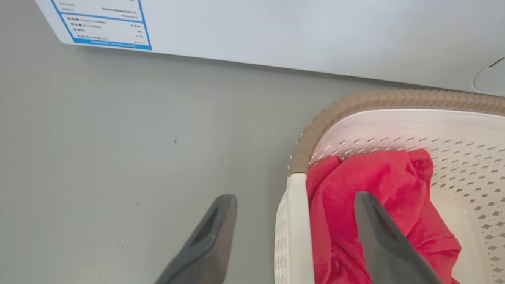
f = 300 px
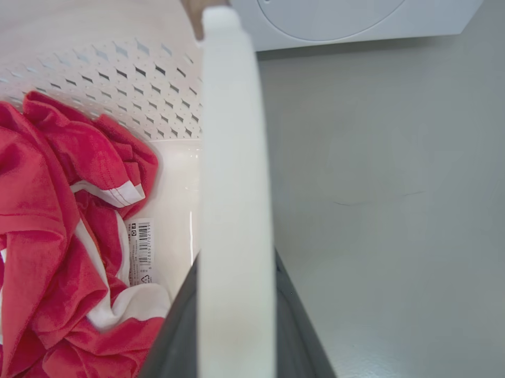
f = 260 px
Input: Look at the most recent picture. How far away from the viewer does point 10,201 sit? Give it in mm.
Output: 135mm.
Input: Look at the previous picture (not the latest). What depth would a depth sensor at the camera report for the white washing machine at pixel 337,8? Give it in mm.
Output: 247mm.
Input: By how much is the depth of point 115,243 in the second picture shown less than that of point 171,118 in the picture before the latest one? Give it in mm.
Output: 137mm.
